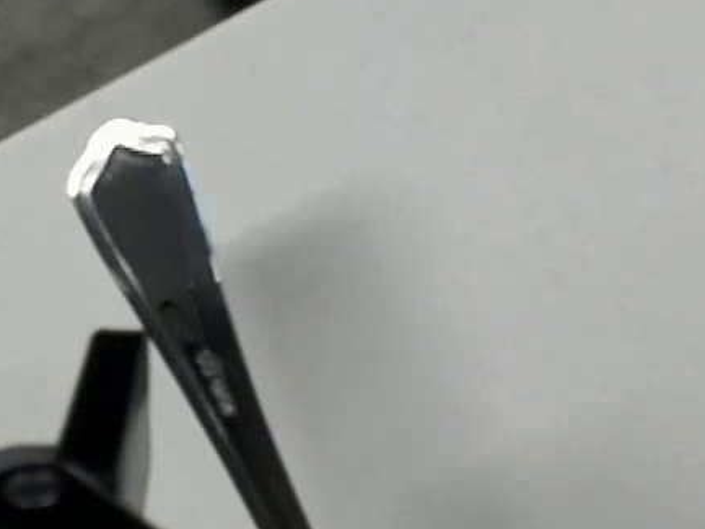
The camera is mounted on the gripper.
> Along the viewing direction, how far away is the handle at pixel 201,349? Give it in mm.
182 mm
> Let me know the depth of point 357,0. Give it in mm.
221 mm
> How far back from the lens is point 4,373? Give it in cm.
23.3 cm
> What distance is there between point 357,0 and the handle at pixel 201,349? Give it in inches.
3.0 in
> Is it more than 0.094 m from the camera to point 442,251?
yes
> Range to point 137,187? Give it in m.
0.176 m
